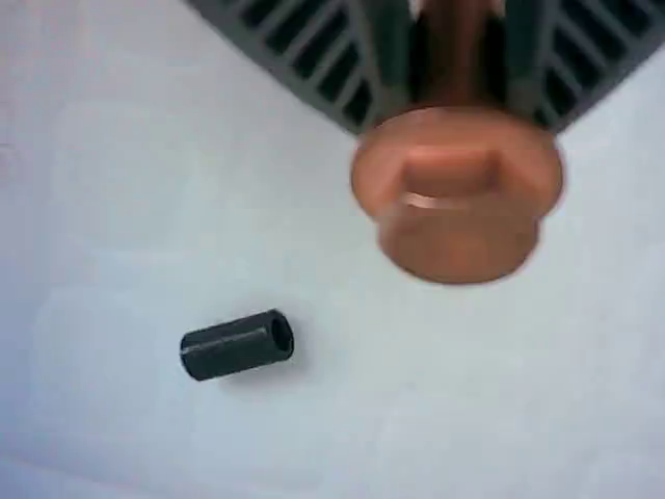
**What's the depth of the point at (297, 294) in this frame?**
roughly 32.1 centimeters

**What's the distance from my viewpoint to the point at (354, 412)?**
roughly 31.4 centimeters

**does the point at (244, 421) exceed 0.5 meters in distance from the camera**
no

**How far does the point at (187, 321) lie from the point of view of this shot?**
roughly 30.5 centimeters

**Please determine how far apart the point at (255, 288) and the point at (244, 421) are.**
roughly 8.5 centimeters

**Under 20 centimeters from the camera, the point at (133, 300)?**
no

